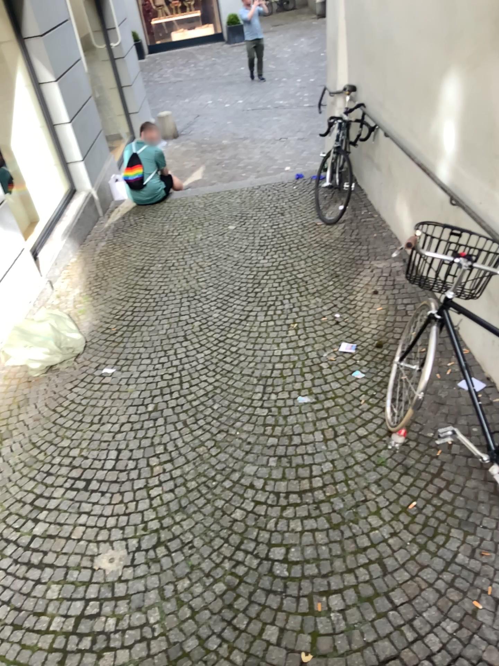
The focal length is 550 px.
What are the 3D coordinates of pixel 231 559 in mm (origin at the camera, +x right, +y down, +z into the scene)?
(-73, 1004, 2363)

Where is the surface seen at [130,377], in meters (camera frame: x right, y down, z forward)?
(-0.77, 0.33, 3.57)

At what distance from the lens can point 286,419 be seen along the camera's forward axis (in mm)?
3041

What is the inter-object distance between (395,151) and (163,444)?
9.26 feet

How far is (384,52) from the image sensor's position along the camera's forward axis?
4.15 metres

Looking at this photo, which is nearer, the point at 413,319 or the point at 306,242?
the point at 413,319

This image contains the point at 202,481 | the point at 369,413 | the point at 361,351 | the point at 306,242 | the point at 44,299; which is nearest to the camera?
the point at 202,481

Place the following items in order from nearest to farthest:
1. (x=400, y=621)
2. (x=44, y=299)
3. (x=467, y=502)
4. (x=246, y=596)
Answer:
(x=400, y=621) < (x=246, y=596) < (x=467, y=502) < (x=44, y=299)

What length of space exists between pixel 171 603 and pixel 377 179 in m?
3.86

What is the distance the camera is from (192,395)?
333 cm

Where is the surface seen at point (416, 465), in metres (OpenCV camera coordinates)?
(0.79, 0.66, 2.60)

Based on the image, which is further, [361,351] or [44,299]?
[44,299]

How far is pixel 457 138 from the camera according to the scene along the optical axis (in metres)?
2.88

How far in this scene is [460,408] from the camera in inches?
113

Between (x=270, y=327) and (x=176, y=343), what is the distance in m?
0.67

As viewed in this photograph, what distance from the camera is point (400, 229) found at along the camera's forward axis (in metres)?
4.37

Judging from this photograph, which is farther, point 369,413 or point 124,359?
point 124,359

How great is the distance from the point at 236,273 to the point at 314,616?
3005 mm

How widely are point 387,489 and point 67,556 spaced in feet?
4.86

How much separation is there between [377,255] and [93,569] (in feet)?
10.4

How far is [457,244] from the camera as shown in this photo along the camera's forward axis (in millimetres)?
3068

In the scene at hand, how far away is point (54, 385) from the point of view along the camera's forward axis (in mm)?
3594

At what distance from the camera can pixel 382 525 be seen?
2371 mm
